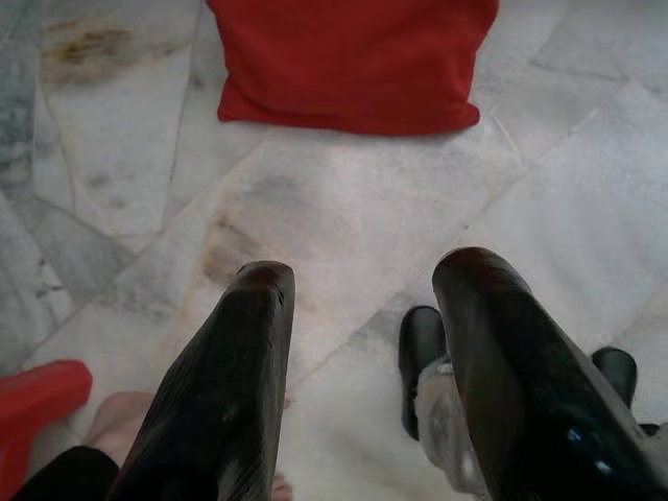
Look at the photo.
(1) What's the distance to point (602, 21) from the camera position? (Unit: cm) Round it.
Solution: 65
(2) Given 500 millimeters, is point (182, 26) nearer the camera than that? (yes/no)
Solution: No.
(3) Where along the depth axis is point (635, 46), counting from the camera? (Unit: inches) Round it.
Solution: 25
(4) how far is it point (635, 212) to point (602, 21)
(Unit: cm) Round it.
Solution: 30
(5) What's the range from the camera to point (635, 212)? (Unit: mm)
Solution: 626
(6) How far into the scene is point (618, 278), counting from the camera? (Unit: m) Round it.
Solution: 0.62
